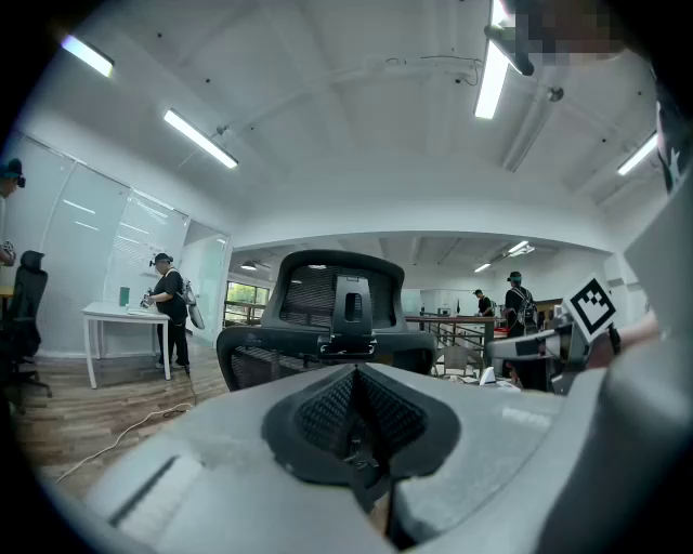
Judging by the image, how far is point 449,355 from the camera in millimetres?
1558

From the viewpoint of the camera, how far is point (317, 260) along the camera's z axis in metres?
0.338

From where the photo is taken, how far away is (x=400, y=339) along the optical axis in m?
0.339

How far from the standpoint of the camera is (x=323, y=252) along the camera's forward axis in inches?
13.34

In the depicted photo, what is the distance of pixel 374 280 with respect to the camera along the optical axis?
36.8 centimetres

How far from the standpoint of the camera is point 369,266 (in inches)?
13.87
